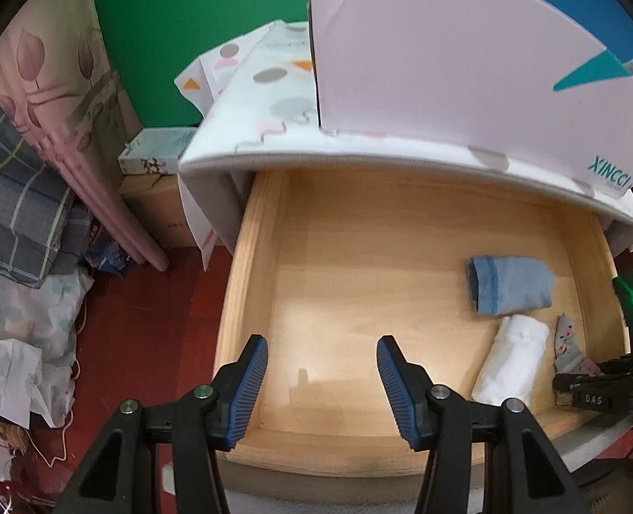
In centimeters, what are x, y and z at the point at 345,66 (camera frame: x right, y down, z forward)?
(1.4, -9.8, 10.9)

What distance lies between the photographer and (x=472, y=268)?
240 mm

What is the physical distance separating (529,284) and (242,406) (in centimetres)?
26.1

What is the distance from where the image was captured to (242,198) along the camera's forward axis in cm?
21.8

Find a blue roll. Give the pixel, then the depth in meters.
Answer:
(511, 284), 0.198 meters

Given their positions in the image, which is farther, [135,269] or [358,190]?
[135,269]

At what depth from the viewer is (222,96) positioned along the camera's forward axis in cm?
18.8

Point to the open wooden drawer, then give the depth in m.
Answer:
(257, 248), 0.199 m

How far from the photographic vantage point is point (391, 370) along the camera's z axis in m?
0.092

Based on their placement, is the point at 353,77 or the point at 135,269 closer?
the point at 353,77

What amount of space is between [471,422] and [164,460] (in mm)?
710

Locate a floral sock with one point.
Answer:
[569,345]

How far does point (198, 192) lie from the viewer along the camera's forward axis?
0.578 feet

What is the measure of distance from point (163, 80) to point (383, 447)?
0.702 meters

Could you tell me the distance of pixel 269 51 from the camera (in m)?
0.231

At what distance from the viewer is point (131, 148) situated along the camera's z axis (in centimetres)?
46.9

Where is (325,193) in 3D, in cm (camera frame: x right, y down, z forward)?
(1.1, -7.4, 30.2)

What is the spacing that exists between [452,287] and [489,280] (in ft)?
0.139

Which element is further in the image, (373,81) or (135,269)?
(135,269)

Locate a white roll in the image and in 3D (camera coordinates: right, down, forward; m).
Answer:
[513,366], at (0.164, 0.090, 0.161)

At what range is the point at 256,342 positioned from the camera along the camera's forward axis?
10.7 centimetres
